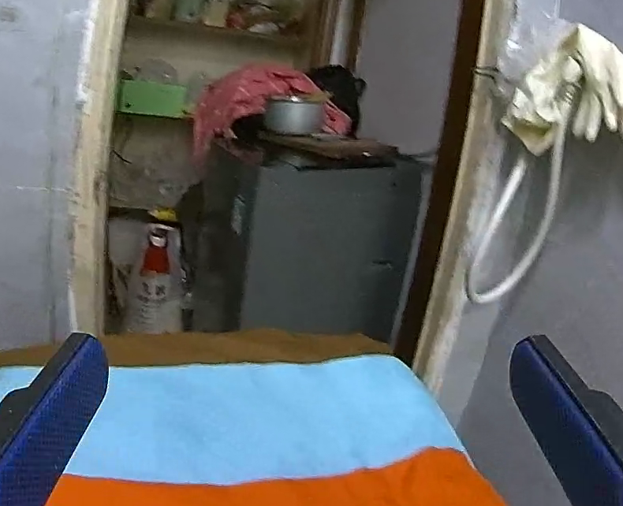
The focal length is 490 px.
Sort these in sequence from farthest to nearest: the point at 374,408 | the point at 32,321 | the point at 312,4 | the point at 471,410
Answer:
the point at 312,4 > the point at 471,410 > the point at 32,321 > the point at 374,408

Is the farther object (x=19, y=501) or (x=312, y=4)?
(x=312, y=4)

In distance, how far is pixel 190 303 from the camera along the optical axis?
1.797m

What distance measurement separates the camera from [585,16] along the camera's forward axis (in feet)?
2.480

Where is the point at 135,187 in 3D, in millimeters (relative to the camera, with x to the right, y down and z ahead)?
(-739, -262, 1935)

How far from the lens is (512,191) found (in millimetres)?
791

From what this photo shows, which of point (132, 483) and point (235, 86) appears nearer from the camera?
point (132, 483)

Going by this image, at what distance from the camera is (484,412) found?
41.29 inches

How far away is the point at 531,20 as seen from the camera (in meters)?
0.822

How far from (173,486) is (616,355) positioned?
0.739 m

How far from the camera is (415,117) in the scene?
1420 millimetres

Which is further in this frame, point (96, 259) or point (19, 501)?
point (96, 259)

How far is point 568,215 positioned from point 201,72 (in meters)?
1.613

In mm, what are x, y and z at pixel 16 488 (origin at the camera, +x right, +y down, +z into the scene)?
(-51, 43, 66)

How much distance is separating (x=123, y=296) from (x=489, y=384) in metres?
1.522

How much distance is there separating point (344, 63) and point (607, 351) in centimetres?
154.5

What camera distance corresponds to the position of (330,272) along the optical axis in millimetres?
1311

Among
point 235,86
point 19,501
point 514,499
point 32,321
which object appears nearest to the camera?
point 19,501

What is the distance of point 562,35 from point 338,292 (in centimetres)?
88.0

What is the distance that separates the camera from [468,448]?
1.091m

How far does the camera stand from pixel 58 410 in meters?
0.086

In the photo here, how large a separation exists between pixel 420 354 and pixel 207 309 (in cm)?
85.6

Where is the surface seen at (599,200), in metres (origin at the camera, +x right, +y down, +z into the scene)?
(0.521, -0.082, 0.766)
